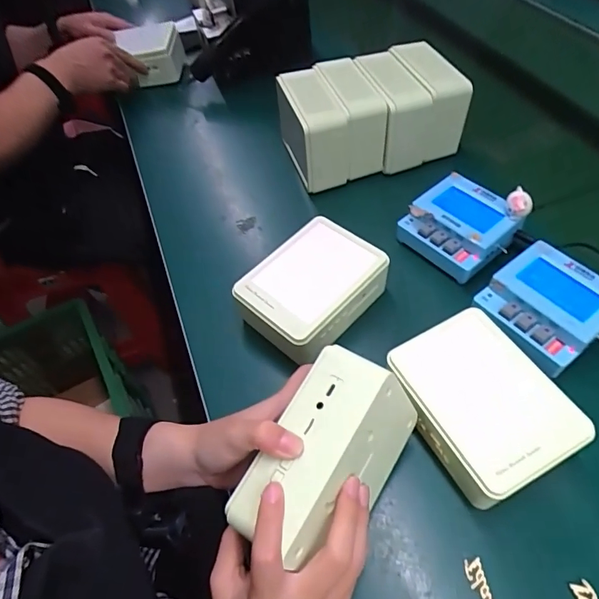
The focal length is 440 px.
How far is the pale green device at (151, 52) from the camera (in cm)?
78.8
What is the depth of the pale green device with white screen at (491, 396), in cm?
37.4
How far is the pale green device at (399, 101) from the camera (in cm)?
60.2
